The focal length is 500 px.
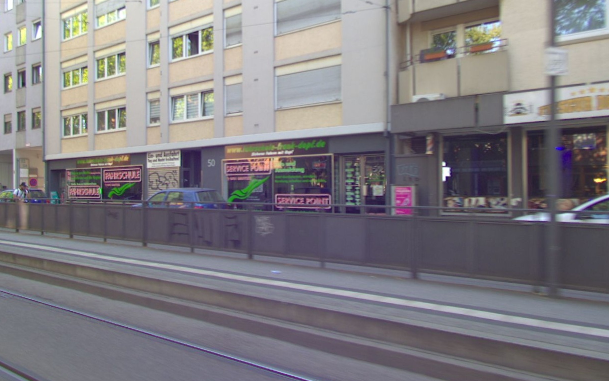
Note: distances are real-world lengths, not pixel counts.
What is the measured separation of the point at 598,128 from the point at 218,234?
1045 cm

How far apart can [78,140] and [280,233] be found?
22.6m

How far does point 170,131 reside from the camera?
2255cm

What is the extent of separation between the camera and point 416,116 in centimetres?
1440

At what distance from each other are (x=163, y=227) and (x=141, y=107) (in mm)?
15436

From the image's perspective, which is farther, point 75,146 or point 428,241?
point 75,146

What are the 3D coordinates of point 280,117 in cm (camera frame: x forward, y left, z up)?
(1913, 93, 273)

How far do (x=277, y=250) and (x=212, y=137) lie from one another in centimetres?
1377

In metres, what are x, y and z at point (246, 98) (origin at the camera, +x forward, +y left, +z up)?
(19.94, 2.36, 3.60)

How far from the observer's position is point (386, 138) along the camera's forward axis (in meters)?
16.9

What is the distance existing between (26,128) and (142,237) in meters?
29.6

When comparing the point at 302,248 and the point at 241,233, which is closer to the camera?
the point at 302,248

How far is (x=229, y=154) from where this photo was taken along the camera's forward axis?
816 inches

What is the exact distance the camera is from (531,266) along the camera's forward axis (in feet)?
20.7

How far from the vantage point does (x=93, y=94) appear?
1018 inches

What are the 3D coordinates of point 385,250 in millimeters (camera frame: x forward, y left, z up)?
(7180, -1096, -800)

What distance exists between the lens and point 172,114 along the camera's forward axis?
22.7 metres

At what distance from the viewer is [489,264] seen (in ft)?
21.3

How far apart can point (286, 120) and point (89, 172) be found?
15.3m

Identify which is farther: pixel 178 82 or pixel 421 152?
pixel 178 82

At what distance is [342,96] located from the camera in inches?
693

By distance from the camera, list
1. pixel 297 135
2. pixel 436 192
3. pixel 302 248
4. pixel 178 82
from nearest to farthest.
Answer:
pixel 302 248 < pixel 436 192 < pixel 297 135 < pixel 178 82

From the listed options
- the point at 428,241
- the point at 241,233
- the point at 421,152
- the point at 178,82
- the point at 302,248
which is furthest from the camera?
the point at 178,82
